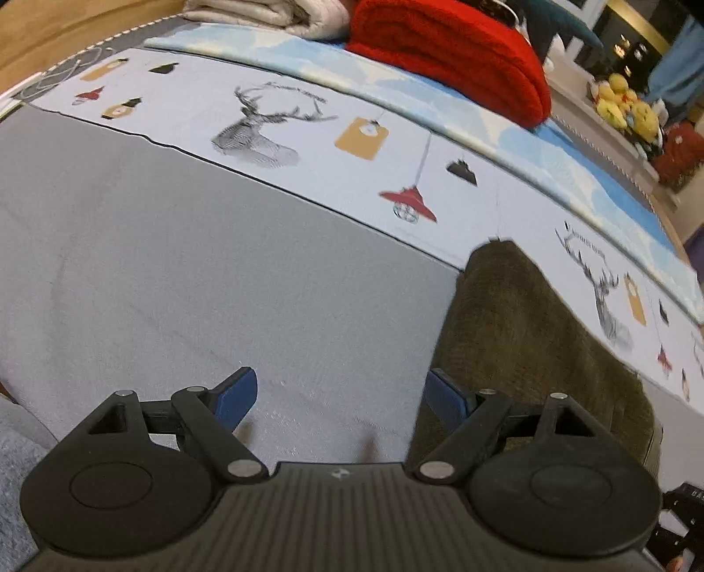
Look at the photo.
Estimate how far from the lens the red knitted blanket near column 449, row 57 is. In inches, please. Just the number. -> 25.2
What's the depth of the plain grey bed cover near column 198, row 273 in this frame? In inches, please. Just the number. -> 11.0
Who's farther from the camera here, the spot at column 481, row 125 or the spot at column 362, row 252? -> spot at column 481, row 125
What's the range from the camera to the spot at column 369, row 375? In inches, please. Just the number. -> 10.7
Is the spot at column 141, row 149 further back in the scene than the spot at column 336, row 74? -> Nope
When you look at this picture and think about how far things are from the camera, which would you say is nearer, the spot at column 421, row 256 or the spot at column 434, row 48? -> spot at column 421, row 256
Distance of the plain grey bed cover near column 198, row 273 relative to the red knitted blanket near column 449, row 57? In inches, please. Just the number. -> 31.0
